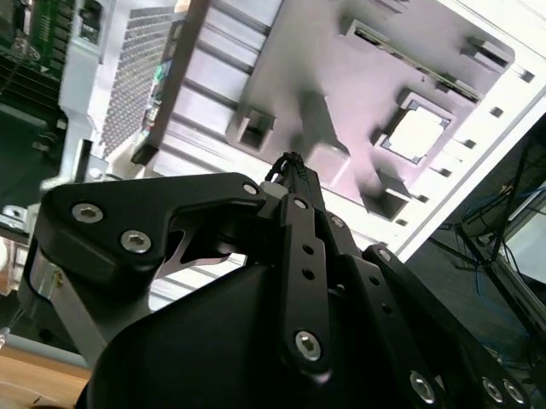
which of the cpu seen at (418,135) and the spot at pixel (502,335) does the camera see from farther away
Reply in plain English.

Depth comparison of the cpu seen at (418,135) and the spot at pixel (502,335): the farther is the spot at pixel (502,335).

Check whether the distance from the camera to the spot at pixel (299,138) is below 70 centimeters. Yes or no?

yes

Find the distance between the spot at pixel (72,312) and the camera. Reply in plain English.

The distance from the camera to the spot at pixel (72,312) is 7.3 centimeters.

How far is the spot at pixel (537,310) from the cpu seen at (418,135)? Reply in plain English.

The spot at pixel (537,310) and the cpu seen at (418,135) are 110.0 centimeters apart.

